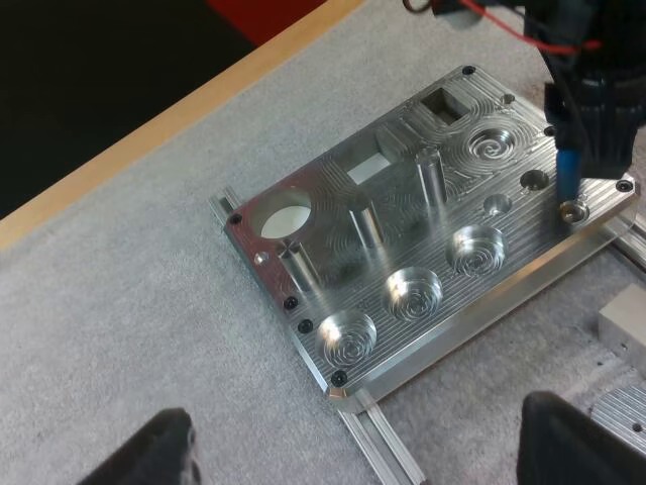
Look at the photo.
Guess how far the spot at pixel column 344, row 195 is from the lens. 46.1 cm
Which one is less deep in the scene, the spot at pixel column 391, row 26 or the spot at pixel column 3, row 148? the spot at pixel column 391, row 26
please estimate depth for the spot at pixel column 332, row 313 40.8 cm
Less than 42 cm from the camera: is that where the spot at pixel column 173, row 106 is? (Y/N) N
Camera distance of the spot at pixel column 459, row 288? 39.4 cm
